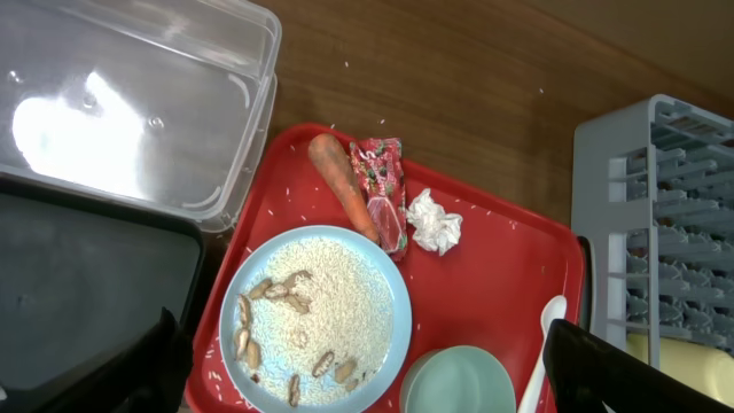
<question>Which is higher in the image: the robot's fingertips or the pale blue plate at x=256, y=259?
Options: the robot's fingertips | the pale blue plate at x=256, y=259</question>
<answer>the pale blue plate at x=256, y=259</answer>
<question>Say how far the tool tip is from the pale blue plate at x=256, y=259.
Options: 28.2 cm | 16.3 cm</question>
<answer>28.2 cm</answer>
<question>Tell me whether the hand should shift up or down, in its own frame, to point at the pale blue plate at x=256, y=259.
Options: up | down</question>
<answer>down</answer>
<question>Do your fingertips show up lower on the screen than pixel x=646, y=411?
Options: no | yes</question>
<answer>no</answer>
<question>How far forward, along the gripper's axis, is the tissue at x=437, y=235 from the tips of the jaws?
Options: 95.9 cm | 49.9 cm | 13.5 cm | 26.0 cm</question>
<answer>26.0 cm</answer>
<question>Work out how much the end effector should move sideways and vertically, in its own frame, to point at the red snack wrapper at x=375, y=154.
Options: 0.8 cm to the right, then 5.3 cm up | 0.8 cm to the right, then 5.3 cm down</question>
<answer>0.8 cm to the right, then 5.3 cm down</answer>
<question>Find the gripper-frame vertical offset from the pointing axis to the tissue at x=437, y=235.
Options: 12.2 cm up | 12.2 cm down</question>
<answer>12.2 cm down</answer>
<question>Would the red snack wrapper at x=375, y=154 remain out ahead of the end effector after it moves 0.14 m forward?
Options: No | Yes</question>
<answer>Yes</answer>
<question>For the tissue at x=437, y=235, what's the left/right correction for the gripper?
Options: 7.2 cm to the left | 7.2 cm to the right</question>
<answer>7.2 cm to the right</answer>
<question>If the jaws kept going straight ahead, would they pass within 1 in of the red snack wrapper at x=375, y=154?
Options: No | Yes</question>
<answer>No</answer>
